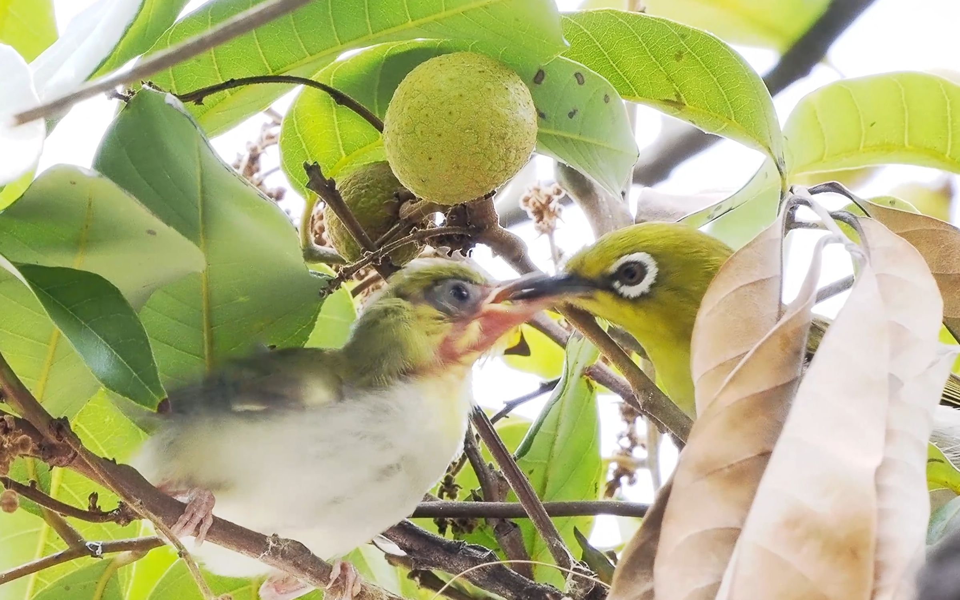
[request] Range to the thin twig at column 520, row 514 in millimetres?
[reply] 209 mm
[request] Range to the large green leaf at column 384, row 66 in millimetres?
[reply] 204 mm
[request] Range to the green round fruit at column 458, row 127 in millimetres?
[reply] 180 mm
